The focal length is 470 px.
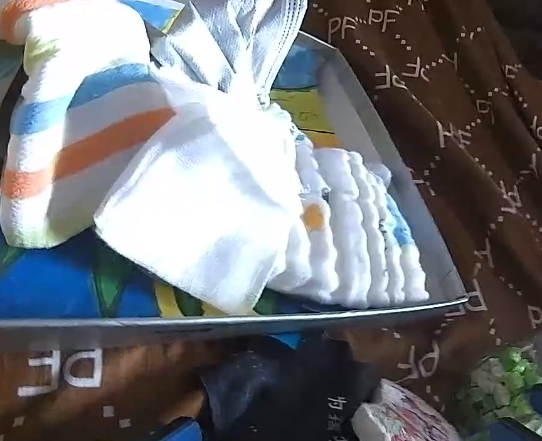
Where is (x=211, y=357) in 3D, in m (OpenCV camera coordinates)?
(-0.025, 0.054, 0.183)

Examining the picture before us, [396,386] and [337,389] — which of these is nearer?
[337,389]

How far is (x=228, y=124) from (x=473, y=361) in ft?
0.659

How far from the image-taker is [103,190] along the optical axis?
170 millimetres

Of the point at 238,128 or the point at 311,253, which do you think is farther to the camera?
the point at 311,253

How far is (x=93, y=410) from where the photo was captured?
0.147 m

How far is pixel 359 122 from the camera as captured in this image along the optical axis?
355mm

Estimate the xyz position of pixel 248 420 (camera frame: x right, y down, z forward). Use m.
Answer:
(-0.010, 0.076, 0.170)

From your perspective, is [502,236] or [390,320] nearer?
[390,320]

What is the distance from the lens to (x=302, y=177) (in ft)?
0.829

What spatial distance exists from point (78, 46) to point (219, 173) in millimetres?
77

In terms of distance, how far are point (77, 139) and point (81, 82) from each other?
0.022 m

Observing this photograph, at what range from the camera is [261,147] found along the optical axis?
219 millimetres

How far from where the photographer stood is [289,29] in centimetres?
24.0

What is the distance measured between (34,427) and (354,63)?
14.25 inches

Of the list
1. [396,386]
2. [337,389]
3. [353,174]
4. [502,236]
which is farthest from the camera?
[502,236]

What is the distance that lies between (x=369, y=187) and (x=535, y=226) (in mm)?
224

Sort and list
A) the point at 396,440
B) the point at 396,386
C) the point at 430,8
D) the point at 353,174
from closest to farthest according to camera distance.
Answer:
the point at 396,440 → the point at 396,386 → the point at 353,174 → the point at 430,8

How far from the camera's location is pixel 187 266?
0.624ft

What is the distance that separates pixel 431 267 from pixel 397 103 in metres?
0.161

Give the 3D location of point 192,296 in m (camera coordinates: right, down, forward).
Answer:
(-0.034, 0.031, 0.198)

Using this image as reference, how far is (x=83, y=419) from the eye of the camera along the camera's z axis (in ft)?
0.465

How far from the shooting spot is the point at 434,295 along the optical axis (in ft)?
0.860
